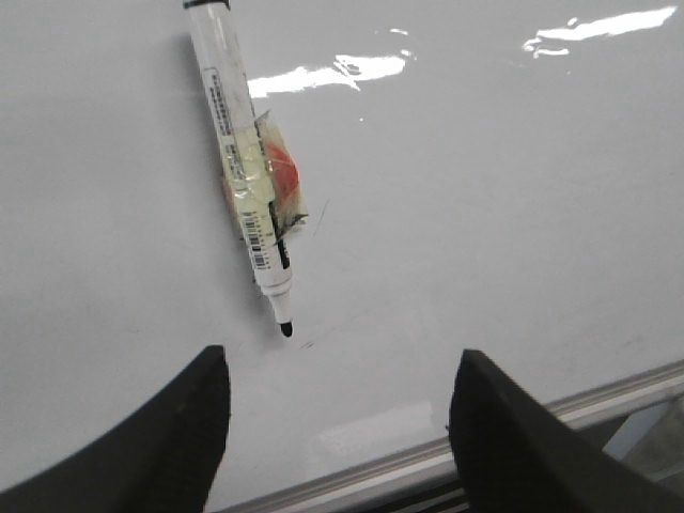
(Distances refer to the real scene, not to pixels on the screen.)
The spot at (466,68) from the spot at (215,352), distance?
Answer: 173 mm.
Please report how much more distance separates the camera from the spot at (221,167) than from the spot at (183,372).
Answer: 113 mm.
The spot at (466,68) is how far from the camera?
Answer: 227 mm.
